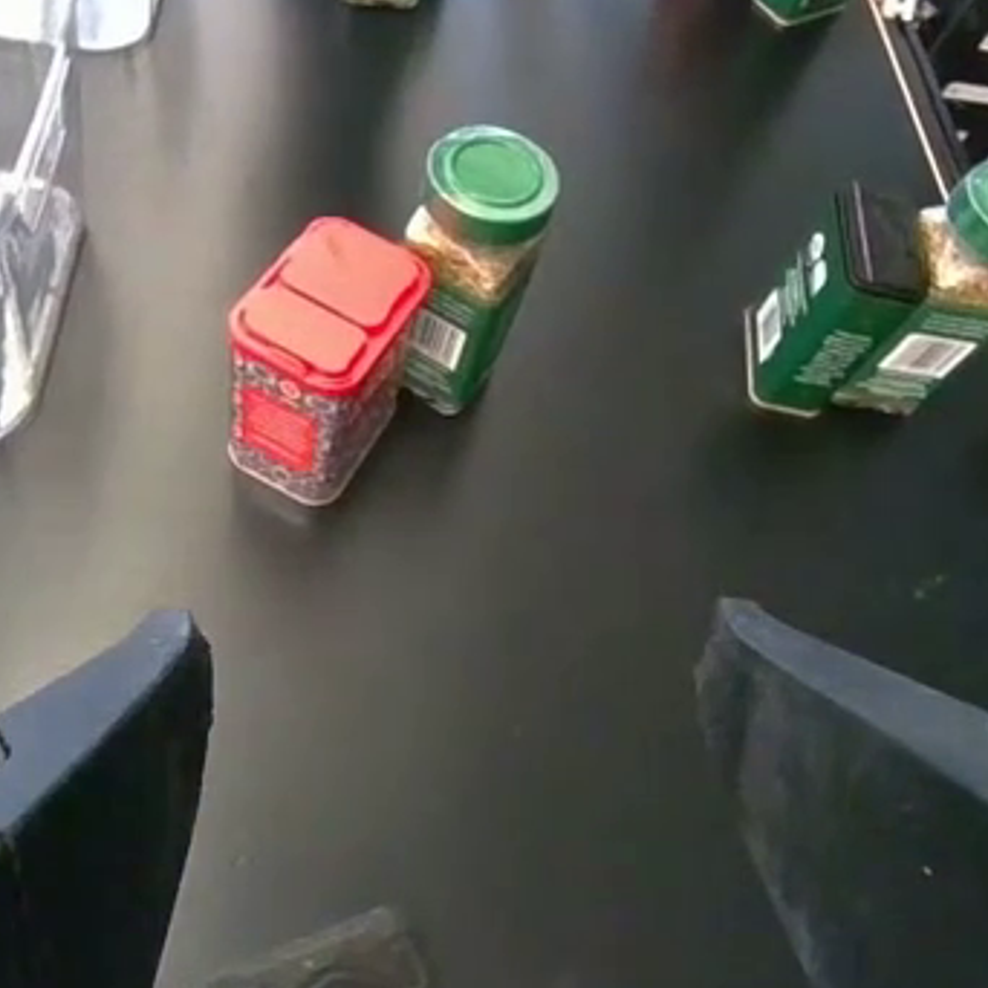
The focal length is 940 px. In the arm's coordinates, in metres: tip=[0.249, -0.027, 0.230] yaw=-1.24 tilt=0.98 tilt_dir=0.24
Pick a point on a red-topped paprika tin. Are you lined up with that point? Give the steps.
Red-topped paprika tin: at (322, 319)
Going straight down, the gripper lands at: (315, 964)
Error right in the image ≈ -0.011 m
Error up in the image ≈ 0.166 m
Image right, in the arm's axes = (cos(yaw), sin(yaw)) = (cos(-1.24), sin(-1.24)) = (0.325, -0.946)
Image up, in the arm's axes = (-sin(yaw), cos(yaw)) = (0.946, 0.325)
Move = error right × image right + error up × image up = -0.011 × (0.325, -0.946) + 0.166 × (0.946, 0.325) = (0.153, 0.064) m
Goal = tip + move = (0.249, -0.027) + (0.153, 0.064) = (0.402, 0.037) m
Distance to move = √(0.153² + 0.064²) = 0.166 m
Lined up (within 0.02 m)? 0.166 ≥ 0.02, so no
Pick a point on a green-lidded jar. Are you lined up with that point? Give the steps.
Green-lidded jar: at (489, 195)
Going straight down, the gripper lands at: (315, 964)
Error right in the image ≈ 0.039 m
Error up in the image ≈ 0.201 m
Image right, in the arm's axes = (cos(yaw), sin(yaw)) = (cos(-1.24), sin(-1.24)) = (0.325, -0.946)
Image up, in the arm's axes = (-sin(yaw), cos(yaw)) = (0.946, 0.325)
Move = error right × image right + error up × image up = 0.039 × (0.325, -0.946) + 0.201 × (0.946, 0.325) = (0.203, 0.028) m
Goal = tip + move = (0.249, -0.027) + (0.203, 0.028) = (0.452, 0.001) m
Distance to move = √(0.203² + 0.028²) = 0.205 m
Lined up (within 0.02 m)? 0.205 ≥ 0.02, so no
